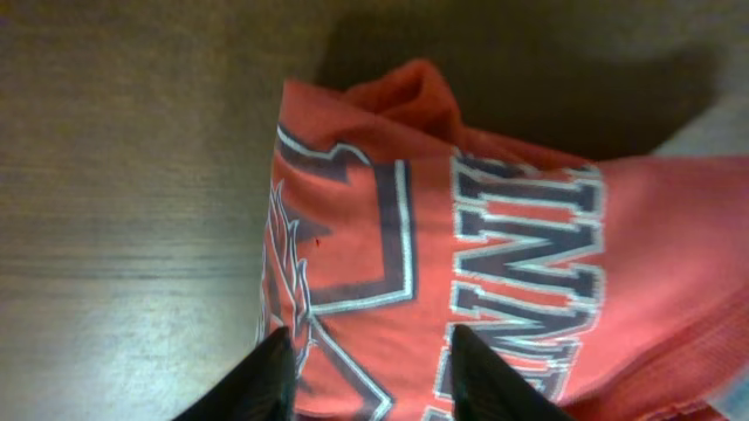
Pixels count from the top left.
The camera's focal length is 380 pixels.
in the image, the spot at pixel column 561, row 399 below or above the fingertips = Below.
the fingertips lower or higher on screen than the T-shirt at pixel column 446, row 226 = Lower.
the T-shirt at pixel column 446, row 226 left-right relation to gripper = Right.
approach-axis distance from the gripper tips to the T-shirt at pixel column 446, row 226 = 0.032 metres.
